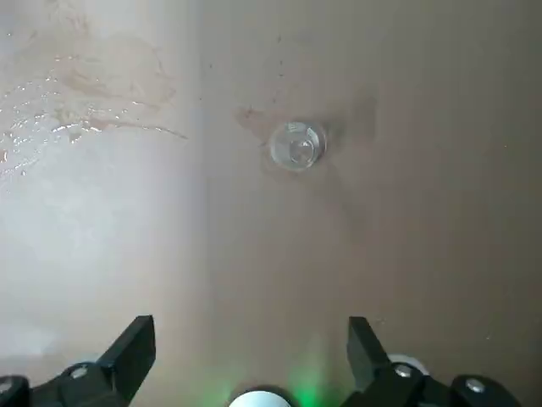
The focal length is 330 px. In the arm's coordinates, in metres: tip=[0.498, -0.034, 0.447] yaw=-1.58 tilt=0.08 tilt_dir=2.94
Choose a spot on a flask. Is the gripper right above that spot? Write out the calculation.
Flask: at (296, 146)
Where the gripper would land: (271, 188)
Offset right in the picture ≈ 0.044 m
Offset up in the picture ≈ 0.074 m
Picture right, in the arm's axes = (cos(yaw), sin(yaw)) = (cos(-1.58), sin(-1.58)) = (-0.009, -1.000)
Picture up, in the arm's axes = (-sin(yaw), cos(yaw)) = (1.000, -0.009)
Move = offset right × picture right + offset up × picture up = 0.044 × (-0.009, -1.000) + 0.074 × (1.000, -0.009) = (0.074, -0.045) m
Goal = tip + move = (0.498, -0.034) + (0.074, -0.045) = (0.572, -0.079) m
Distance to move = √(0.074² + (-0.045)²) = 0.087 m
Lined up (within 0.02 m)? 0.087 ≥ 0.02, so no
